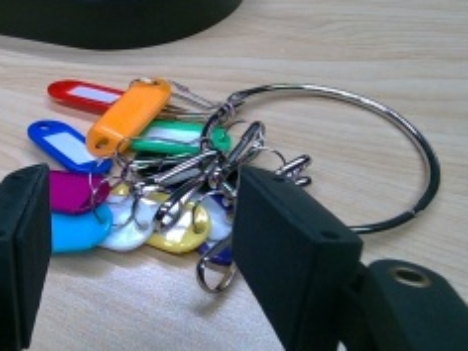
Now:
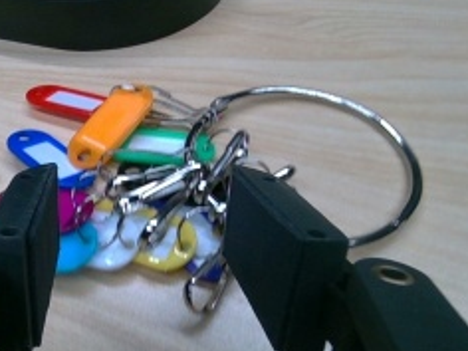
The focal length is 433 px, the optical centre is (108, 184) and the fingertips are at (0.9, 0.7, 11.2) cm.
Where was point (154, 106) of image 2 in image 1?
[171, 99]
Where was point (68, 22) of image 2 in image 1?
[90, 21]
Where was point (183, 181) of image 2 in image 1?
[198, 167]
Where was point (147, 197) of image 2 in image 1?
[162, 181]
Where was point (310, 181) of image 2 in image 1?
[326, 172]
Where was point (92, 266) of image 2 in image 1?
[105, 246]
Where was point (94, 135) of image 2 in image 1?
[111, 126]
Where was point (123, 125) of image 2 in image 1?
[141, 117]
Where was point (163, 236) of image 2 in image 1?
[177, 220]
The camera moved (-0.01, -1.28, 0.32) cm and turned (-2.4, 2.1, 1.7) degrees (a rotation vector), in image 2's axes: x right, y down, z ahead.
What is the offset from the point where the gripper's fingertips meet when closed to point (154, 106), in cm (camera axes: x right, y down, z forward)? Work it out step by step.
In image 1: (171, 99)
Lens distortion: small
With the camera's turn undone = (171, 99) rotated by (2.4, -2.1, -1.7) degrees = (153, 79)
Disparity in y = 79 - 106 = -27 px
Pixels from centre = 79 - 184 = -105 px
Depth = (focal length × move down - pixels from centre × move ahead) / disparity = (433 × (-1.28) - (-105) × 0.32) / (-27) = (-554.24 - (-33.6)) / (-27) = -520.64 / (-27) = 19.3 cm
Right of the camera = (x - centre x) × depth / focal length = (154 - 108) × 19.3 / 433 = 2.1 cm
Down from the camera = (y - centre y) × depth / focal length = (106 - 184) × 19.3 / 433 = -3.5 cm
From the fingertips = (right, down, depth) - fingertips = (2.1, -3.5, 19.3) - (0.9, 0.7, 11.2) = (1.2, -4.2, 8.1) cm
Between the fingers? no
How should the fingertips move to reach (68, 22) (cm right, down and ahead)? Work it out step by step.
In image 1: (90, 21)
Lens distortion: small
With the camera's turn undone = (90, 21) rotated by (2.4, -2.1, -1.7) degrees = (68, 0)
Disparity in y = 0 - 22 = -22 px
Pixels from centre = 0 - 184 = -184 px
Depth = (focal length × move down - pixels from centre × move ahead) / disparity = (433 × (-1.28) - (-184) × 0.32) / (-22) = (-554.24 - (-58.88)) / (-22) = -495.36 / (-22) = 22.5 cm
Right of the camera = (x - centre x) × depth / focal length = (68 - 108) × 22.5 / 433 = -2.1 cm
Down from the camera = (y - centre y) × depth / focal length = (22 - 184) × 22.5 / 433 = -8.4 cm
From the fingertips = (right, down, depth) - fingertips = (-2.1, -8.4, 22.5) - (0.9, 0.7, 11.2) = (-3.0, -9.1, 11.3) cm
Between the fingers? no
